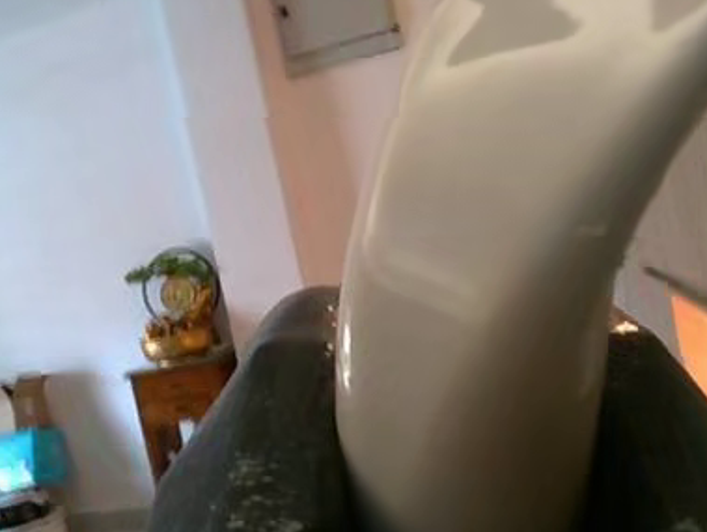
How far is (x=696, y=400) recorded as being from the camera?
2.54 inches

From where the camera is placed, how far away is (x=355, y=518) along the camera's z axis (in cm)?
6.1

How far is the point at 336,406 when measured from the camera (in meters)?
0.06

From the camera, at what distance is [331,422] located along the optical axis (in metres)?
0.06

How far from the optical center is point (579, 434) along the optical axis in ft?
0.19
